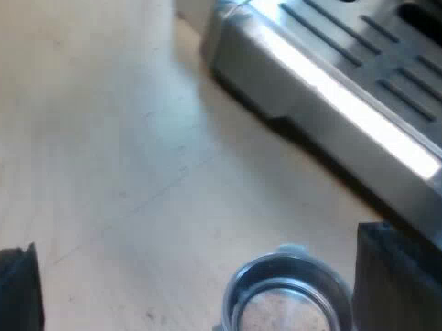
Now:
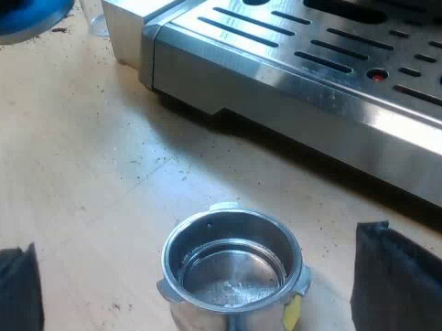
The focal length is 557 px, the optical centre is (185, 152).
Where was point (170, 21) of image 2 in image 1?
[248, 1]
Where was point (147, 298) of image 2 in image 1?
[181, 314]
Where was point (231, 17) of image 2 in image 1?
[315, 12]
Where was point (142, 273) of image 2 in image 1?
[178, 285]
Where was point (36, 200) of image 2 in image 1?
[77, 173]
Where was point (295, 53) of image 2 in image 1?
[379, 80]
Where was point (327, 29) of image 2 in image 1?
[416, 56]
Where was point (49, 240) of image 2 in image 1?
[88, 224]
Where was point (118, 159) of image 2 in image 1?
[165, 141]
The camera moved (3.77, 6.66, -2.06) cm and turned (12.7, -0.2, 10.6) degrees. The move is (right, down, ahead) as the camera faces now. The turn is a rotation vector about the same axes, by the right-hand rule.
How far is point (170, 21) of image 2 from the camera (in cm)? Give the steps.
In image 1: (248, 1)
Lens distortion: small
With the camera's turn undone = (248, 1) rotated by (-12.7, 0.2, -10.6) degrees = (231, 119)
Disparity in y = 119 - 21 = 98 px
Pixels from centre = 119 - 152 = -33 px
Depth = (focal length * move down - pixels from centre * move ahead) / disparity = (557 * 6.66 - (-33) * (-2.06)) / 98 = (3709.62 - 67.98) / 98 = 3641.64 / 98 = 37.2 cm
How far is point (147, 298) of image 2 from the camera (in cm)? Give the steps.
In image 1: (181, 314)
Lens distortion: small
With the camera's turn undone = (181, 314) rotated by (-12.7, 0.2, -10.6) degrees = (228, 456)
Disparity in y = 456 - 298 = 158 px
Pixels from centre = 456 - 152 = 304 px
Depth = (focal length * move down - pixels from centre * move ahead) / disparity = (557 * 6.66 - 304 * (-2.06)) / 158 = (3709.62 - (-626.24)) / 158 = 4335.86 / 158 = 27.4 cm
